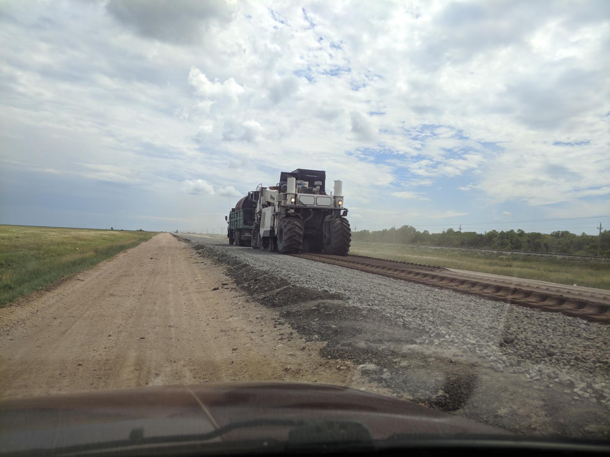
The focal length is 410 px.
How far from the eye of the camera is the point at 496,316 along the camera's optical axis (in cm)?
682

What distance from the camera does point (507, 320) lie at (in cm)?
656

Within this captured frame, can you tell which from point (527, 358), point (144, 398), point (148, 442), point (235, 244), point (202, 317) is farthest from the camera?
point (235, 244)

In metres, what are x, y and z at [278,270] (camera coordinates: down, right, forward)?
(1.29, -0.83, 12.61)

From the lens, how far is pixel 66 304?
8742mm

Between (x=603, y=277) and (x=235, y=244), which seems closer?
(x=603, y=277)

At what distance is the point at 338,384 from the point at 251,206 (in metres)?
23.6

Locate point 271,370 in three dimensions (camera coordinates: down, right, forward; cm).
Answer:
(169, -40, 485)

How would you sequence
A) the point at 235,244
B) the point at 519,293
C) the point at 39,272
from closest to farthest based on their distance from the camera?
1. the point at 519,293
2. the point at 39,272
3. the point at 235,244

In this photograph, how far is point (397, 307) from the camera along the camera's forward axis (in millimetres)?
7344

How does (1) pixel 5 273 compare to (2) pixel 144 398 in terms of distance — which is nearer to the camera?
(2) pixel 144 398

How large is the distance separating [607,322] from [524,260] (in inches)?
932

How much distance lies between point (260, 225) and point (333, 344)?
61.1 feet

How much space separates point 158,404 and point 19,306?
26.1ft

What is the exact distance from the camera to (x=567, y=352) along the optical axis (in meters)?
4.78

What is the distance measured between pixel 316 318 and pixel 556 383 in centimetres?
361

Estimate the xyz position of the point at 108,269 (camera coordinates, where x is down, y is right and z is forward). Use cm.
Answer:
(165, -793, 1639)

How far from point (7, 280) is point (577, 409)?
13464 mm

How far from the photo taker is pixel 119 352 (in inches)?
213

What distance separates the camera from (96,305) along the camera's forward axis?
859 centimetres

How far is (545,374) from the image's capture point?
415cm

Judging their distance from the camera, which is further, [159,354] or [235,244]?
[235,244]

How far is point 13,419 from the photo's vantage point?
6.71 ft
